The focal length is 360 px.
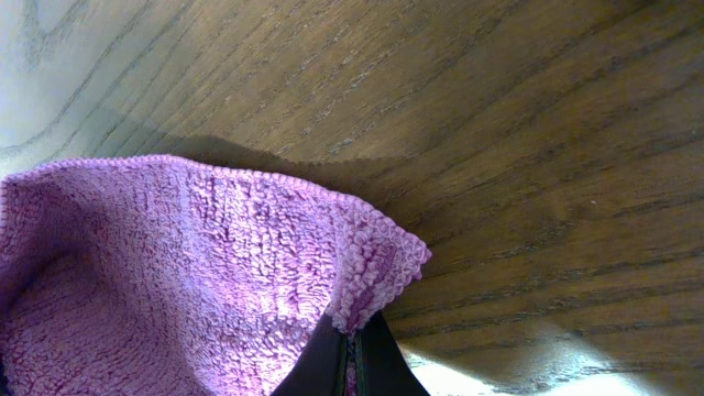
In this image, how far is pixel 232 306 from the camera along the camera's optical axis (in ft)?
0.387

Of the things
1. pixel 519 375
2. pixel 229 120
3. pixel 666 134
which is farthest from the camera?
pixel 229 120

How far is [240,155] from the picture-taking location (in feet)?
0.356

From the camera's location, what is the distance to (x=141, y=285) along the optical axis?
13.8cm

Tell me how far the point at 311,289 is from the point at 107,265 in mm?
98

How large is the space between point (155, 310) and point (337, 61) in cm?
11.8

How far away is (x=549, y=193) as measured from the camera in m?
0.069

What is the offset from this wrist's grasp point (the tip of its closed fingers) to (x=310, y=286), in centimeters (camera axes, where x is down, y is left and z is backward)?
(-1.0, 1.0, -0.5)

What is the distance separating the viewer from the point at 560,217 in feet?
0.225

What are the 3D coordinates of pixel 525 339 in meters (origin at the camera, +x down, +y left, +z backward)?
(0.031, -0.038, -0.077)

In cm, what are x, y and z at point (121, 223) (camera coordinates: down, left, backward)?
(1.0, 8.6, -13.4)

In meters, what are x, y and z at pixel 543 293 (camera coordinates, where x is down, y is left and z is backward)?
(0.020, -0.040, -0.073)

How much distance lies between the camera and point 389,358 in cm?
6.9

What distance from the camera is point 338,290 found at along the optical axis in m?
0.085

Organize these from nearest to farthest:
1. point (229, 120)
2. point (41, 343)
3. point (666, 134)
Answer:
point (666, 134)
point (229, 120)
point (41, 343)

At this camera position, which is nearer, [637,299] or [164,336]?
[637,299]

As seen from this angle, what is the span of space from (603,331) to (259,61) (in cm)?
10.2

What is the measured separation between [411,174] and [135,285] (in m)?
0.121

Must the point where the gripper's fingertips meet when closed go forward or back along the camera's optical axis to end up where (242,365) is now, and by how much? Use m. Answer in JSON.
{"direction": "forward", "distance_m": 0.026}

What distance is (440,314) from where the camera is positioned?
86mm

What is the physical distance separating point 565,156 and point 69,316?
7.02 inches

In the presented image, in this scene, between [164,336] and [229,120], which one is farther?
[164,336]

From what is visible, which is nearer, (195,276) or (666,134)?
(666,134)

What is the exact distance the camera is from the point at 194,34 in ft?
0.352

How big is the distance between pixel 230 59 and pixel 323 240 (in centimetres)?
5.9

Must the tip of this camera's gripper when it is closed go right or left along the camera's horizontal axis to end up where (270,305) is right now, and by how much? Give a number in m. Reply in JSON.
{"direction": "left", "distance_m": 0.024}

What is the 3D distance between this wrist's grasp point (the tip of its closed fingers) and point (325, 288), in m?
0.012
